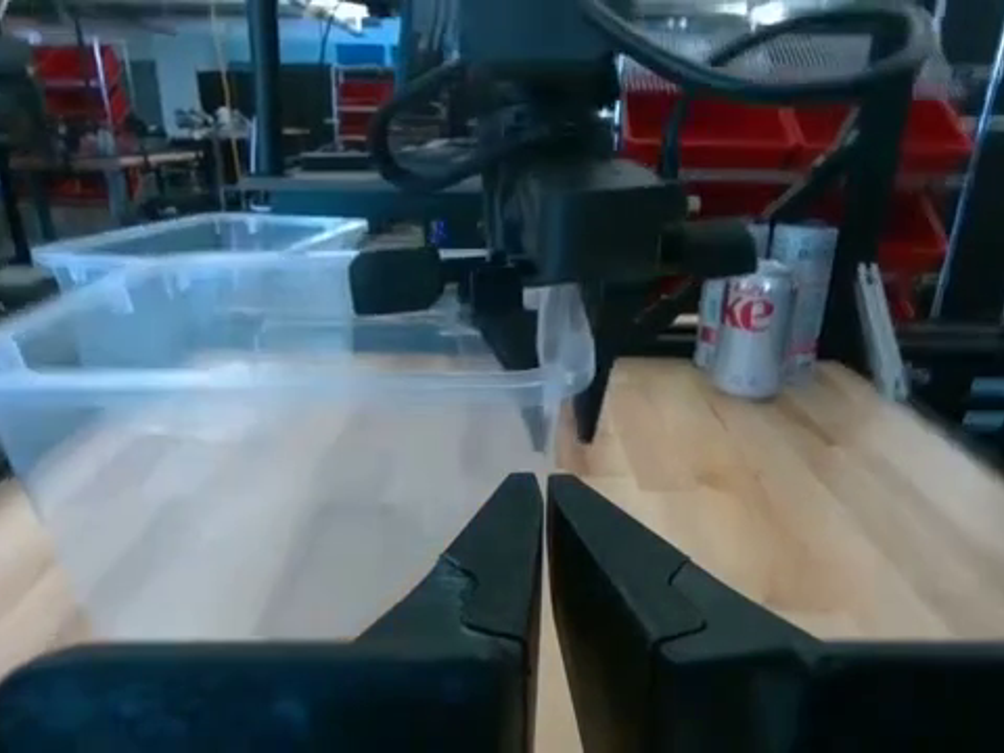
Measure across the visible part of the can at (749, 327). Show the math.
Real size: about 5.9 cm
Edge pixels: (722, 322), (788, 334)
Size in pixels = sqrt((788 - 722)^2 + (334 - 322)^2) = 67 px
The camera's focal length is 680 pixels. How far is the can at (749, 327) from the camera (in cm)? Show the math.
Distance = focal length * real size / size in pixels = 680 * 5.9 / 67 = 59.9 cm
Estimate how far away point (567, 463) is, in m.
0.486
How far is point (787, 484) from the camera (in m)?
0.465
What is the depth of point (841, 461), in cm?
49.6
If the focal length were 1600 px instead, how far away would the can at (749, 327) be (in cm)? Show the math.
Distance = focal length * real size / size in pixels = 1600 * 5.9 / 67 = 140.9 cm
